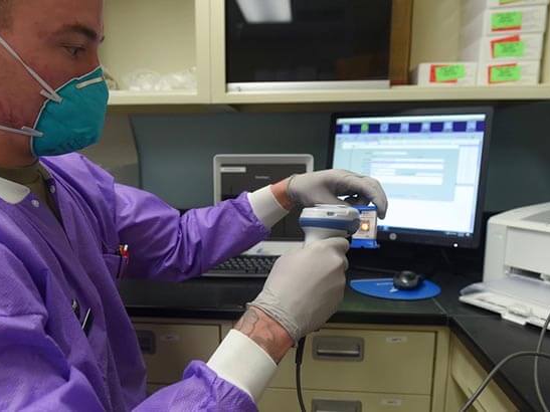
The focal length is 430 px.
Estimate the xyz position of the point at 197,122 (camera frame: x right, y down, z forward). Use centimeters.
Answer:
(-29, -31, 159)

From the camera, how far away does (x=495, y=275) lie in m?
1.13

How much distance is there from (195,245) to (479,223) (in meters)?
0.74

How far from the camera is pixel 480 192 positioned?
117cm

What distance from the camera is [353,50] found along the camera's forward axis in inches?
49.0

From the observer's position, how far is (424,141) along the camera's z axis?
1.24 metres

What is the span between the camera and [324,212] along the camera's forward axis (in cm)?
73

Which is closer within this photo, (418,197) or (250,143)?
(418,197)

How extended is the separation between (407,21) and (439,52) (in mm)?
324

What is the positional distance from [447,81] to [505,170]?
488 millimetres

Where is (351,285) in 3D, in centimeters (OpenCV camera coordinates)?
(21, 22, 121)

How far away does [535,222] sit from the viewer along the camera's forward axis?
3.51ft

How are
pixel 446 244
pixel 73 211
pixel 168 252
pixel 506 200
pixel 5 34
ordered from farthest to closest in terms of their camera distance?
1. pixel 506 200
2. pixel 446 244
3. pixel 168 252
4. pixel 73 211
5. pixel 5 34

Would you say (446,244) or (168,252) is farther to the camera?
(446,244)

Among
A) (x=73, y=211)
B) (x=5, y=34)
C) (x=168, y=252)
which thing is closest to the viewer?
(x=5, y=34)

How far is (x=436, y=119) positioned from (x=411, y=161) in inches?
5.1

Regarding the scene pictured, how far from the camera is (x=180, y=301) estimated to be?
106 cm

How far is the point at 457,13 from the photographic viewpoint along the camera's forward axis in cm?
147

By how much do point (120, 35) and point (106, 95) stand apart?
1009mm

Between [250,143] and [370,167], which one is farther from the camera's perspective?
[250,143]

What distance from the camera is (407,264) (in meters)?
1.40

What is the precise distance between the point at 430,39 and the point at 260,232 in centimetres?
95

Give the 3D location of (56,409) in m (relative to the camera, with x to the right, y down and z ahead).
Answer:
(-0.22, 0.20, 0.42)
